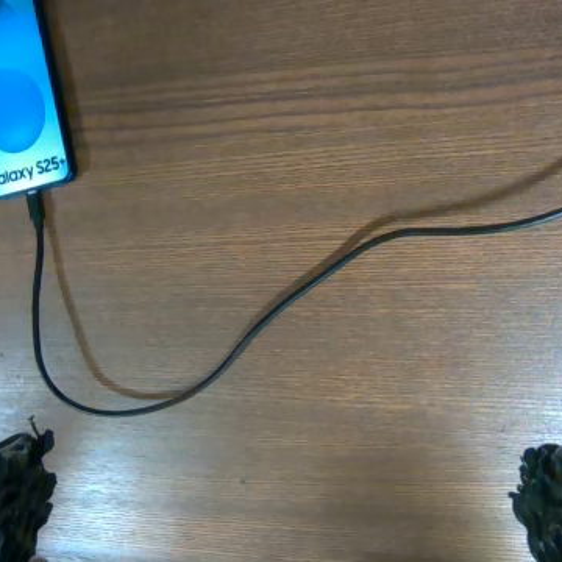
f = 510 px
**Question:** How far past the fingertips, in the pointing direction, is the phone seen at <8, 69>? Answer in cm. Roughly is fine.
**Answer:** roughly 30 centimetres

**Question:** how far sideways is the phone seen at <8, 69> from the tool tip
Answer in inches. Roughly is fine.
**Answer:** 8 inches to the left

